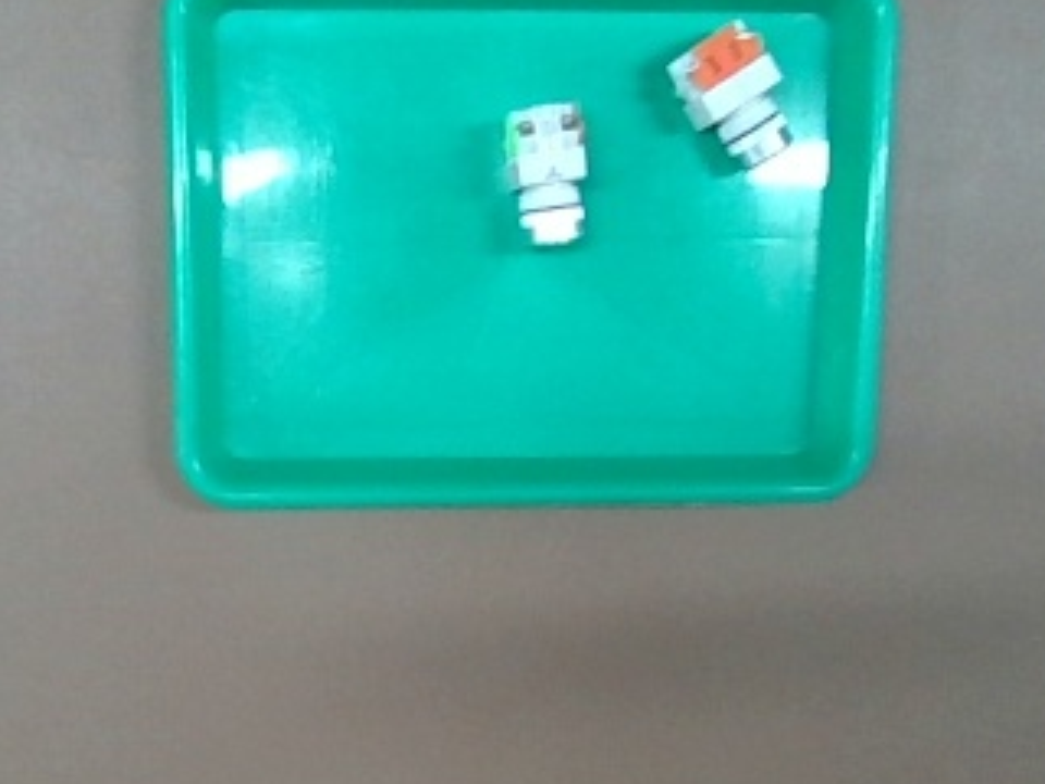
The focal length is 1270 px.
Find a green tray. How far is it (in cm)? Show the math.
Location: (380, 347)
Endpoints: (174, 228), (883, 228)
Size in pixels = 883 − 174 = 709 px
Real size ≈ 33.5 cm
Distance from the camera = focal length × real size / size in pixels = 1270 × 33.5 / 709 = 60.0 cm
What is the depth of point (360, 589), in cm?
64.1
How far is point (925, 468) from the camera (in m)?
0.646
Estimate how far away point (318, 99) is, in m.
0.600
